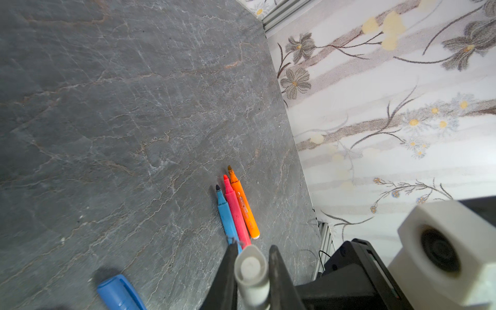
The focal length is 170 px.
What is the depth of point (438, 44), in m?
0.429
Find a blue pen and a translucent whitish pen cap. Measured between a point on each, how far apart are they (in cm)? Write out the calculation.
Blue pen: at (226, 216), depth: about 23.2 cm
Translucent whitish pen cap: at (250, 264), depth: about 7.4 cm
Difference across the image: about 4.9 cm
Depth difference = 23.2 - 7.4 = 15.8 cm
Straight-line distance = sqrt(difference across the image^2 + depth difference^2) = sqrt(4.9^2 + 15.8^2) = 16.5 cm
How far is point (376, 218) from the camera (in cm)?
59.3
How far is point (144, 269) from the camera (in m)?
0.158
